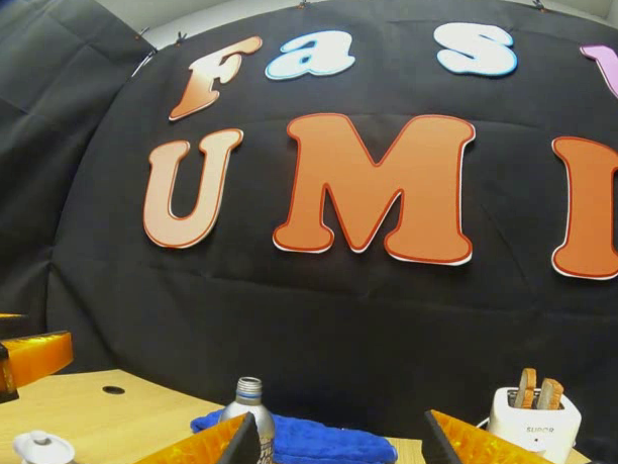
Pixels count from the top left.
In this photo, of the surface at (x=311, y=416) and the surface at (x=479, y=356), the more distant one is the surface at (x=311, y=416).
Between the surface at (x=417, y=378) and the surface at (x=186, y=365), the greater distance from the camera belongs to the surface at (x=186, y=365).
From the lens, the surface at (x=124, y=326) is about 72.4 centimetres away.
